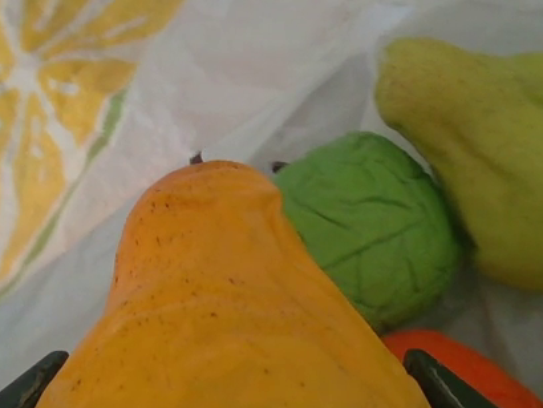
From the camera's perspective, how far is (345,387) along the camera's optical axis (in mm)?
76

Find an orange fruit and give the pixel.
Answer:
[482,382]

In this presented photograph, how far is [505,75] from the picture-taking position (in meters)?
0.142

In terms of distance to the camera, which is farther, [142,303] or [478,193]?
[478,193]

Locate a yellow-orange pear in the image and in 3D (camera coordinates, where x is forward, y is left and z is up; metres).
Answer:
[215,295], at (0.085, 0.009, -0.015)

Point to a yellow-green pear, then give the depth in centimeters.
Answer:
(529,164), 13.5 centimeters

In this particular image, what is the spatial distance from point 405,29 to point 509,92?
0.413 feet

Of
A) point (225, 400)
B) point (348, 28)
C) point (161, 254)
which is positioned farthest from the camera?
point (348, 28)

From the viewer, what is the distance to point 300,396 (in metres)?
0.073

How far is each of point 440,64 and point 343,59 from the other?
0.122 metres

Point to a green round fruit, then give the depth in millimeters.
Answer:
(368, 223), 142 millimeters

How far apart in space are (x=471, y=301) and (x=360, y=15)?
159 millimetres

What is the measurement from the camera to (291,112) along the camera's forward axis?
9.95 inches

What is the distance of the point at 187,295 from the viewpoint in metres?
0.085

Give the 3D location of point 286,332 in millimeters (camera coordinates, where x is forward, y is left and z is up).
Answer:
(81, -2, -20)

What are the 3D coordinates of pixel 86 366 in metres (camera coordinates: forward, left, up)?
(0.073, 0.026, -0.023)

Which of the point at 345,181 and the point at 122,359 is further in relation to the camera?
the point at 345,181

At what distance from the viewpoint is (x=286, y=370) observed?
7.6 centimetres

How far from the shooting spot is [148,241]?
0.326 ft

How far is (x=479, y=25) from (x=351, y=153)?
12.4cm

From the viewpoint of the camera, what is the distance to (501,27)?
0.758 feet
